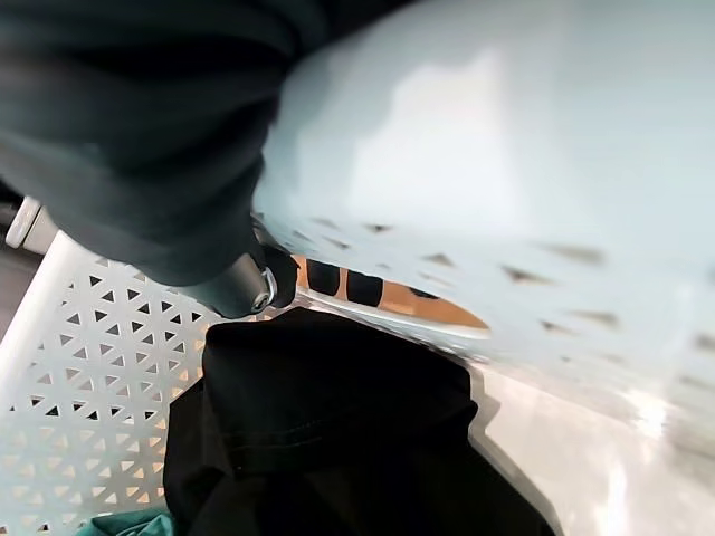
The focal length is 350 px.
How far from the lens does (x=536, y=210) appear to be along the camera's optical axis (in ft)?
0.139

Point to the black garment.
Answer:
(336,412)

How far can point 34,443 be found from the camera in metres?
0.169

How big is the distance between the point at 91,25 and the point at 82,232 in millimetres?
39

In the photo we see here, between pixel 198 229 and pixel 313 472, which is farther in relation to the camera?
pixel 313 472

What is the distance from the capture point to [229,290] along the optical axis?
0.090m

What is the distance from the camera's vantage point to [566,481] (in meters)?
0.151

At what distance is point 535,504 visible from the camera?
0.157 m

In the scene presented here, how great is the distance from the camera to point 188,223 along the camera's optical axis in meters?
0.065

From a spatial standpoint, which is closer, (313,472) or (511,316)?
(511,316)

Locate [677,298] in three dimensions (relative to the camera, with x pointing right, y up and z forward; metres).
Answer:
(0.042, -0.002, 0.044)

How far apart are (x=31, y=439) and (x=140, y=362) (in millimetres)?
57

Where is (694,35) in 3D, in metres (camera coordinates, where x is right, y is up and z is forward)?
(0.032, 0.023, 0.031)

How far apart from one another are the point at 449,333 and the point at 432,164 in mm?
74

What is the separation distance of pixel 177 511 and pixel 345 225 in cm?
18.4

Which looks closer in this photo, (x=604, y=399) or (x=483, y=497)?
(x=604, y=399)

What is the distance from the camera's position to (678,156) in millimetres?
35

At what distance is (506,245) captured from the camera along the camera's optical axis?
0.049 meters
